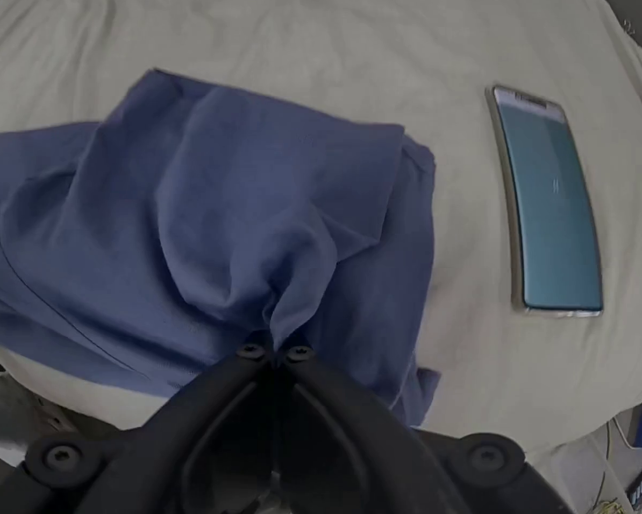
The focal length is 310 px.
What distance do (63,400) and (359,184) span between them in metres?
0.209

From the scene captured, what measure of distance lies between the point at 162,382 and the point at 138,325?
33 millimetres

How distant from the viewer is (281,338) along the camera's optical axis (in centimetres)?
10.6

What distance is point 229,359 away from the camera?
0.090m

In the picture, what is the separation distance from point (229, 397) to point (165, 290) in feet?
0.219

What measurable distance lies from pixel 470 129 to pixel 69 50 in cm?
38.6

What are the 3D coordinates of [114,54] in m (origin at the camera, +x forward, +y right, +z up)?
(0.189, -0.186, 0.179)

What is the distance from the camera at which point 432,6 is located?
0.216m

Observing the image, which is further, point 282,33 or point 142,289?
point 282,33

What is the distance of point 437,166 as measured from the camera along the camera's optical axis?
0.552 feet

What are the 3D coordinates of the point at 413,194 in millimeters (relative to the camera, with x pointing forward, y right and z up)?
(149, 48, 30)

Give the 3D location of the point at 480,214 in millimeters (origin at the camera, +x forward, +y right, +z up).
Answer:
(161, 92, 21)

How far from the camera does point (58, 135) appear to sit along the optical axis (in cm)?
14.9

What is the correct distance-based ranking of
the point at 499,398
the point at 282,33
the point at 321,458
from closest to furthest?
the point at 321,458 < the point at 499,398 < the point at 282,33

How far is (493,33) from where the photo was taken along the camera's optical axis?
8.24 inches

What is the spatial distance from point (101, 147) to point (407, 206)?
0.527 ft

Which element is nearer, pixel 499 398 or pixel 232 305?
pixel 232 305

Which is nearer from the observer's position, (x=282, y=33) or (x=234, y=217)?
(x=234, y=217)

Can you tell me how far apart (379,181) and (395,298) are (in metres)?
0.053

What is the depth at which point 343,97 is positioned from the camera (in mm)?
180

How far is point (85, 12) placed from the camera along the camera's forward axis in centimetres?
21.1

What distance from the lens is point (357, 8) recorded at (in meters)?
0.207

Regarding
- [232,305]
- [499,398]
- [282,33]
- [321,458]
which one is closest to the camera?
[321,458]
